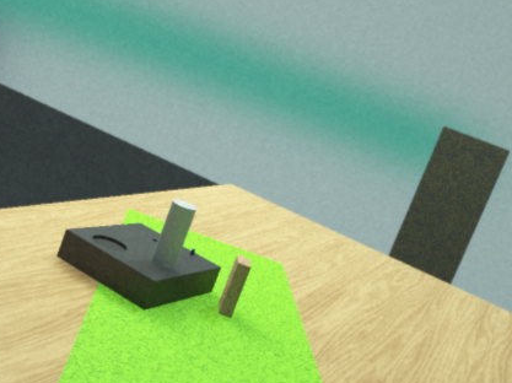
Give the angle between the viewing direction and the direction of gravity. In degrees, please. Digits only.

80

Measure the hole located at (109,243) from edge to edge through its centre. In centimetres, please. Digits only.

3.5

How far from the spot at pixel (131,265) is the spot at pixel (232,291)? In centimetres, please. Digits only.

10.6

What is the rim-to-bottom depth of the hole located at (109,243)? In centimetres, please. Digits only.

0.4

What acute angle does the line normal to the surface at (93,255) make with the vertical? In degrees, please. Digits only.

90

